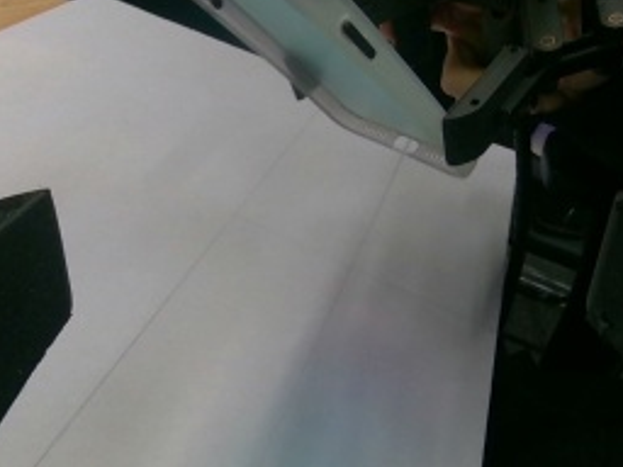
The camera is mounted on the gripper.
### What depth does the camera see pixel (98, 100) at (inches)? Spell it out.
Eighteen inches.

### Which of pixel (108, 397) and pixel (3, 120) is at the greater distance from the camera?
Pixel (3, 120).

### If I'm looking through this camera, how far away is pixel (37, 458) (inches)? Spell it out.
Nine inches.

### Pixel (585, 404) — depth (inches)? Spell it out.
Thirteen inches.

### Depth ordering question: pixel (88, 3) in front of pixel (100, 59) relative to the camera? (Y/N)
N.

### Let me check the distance from pixel (585, 404) to pixel (100, 59). [inches] Spell it out.
Nineteen inches.

### How far from pixel (88, 3) is pixel (3, 120) (inches)? Spell it out.
Nine inches.

